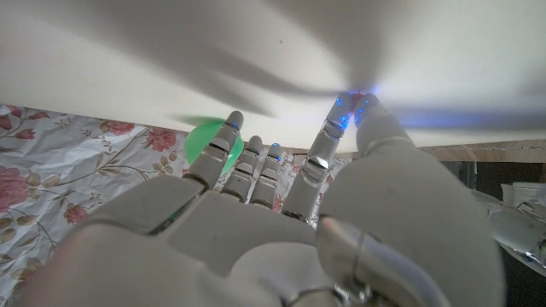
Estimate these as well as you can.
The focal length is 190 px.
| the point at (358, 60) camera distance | 3.9 inches |
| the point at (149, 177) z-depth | 18.0 inches |
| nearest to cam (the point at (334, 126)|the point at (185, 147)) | The point at (334, 126) |
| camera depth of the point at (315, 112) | 7.4 inches |
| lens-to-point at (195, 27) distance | 3.4 inches |
